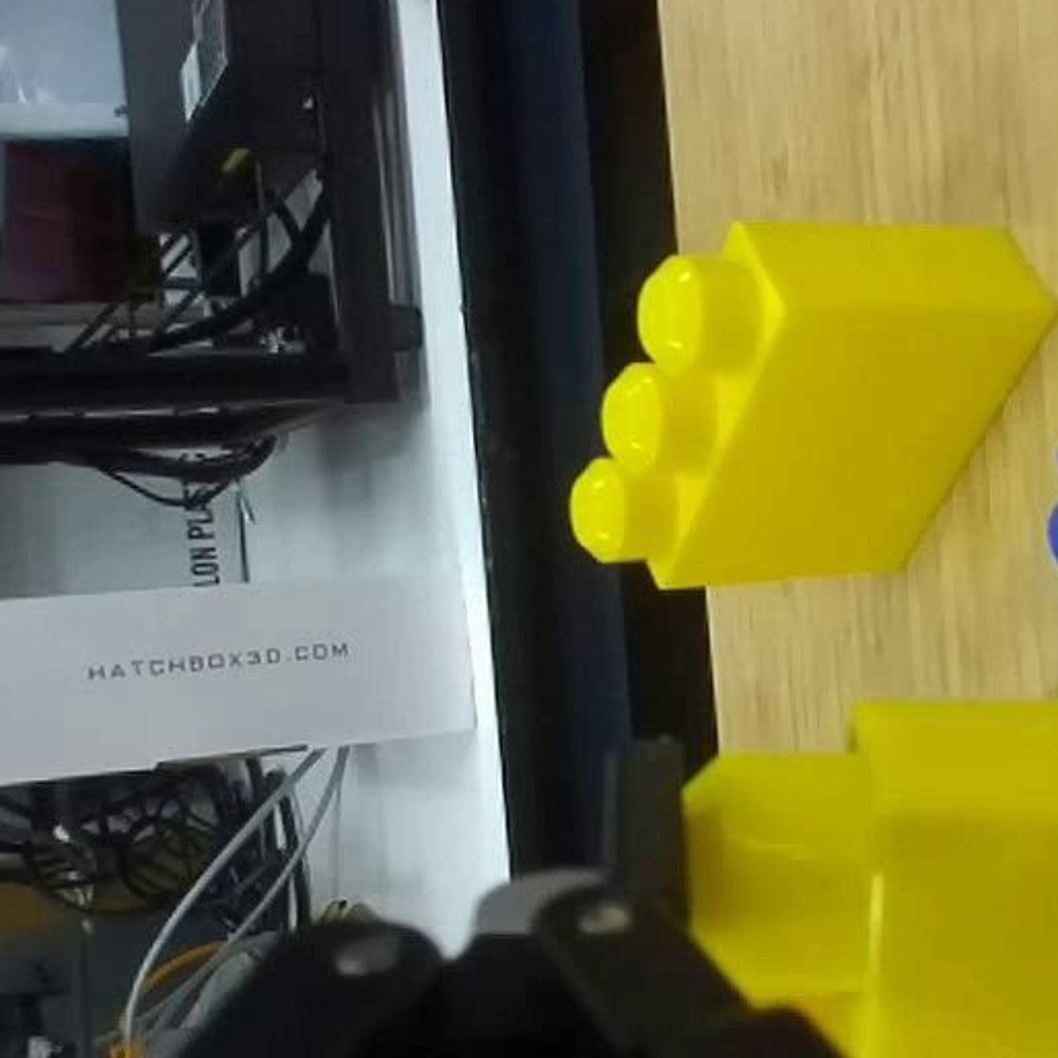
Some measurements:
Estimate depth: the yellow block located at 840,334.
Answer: approx. 352 millimetres
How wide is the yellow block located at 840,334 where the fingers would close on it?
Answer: approx. 103 millimetres
